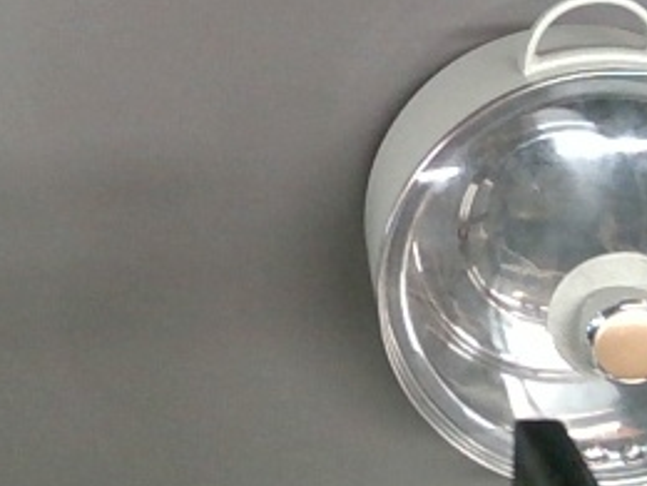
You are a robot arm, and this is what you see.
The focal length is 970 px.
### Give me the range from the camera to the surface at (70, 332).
68.7 centimetres.

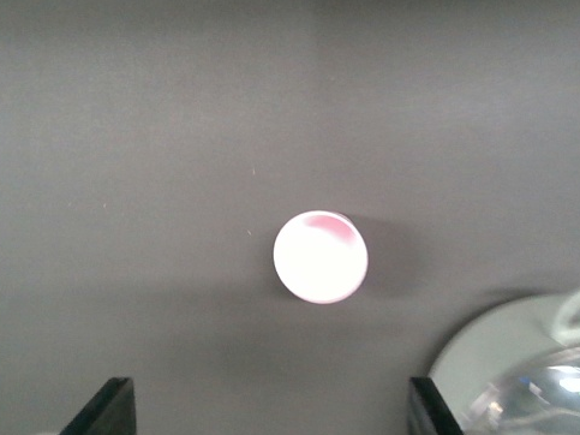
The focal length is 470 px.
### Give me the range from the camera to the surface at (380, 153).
44.7 centimetres.

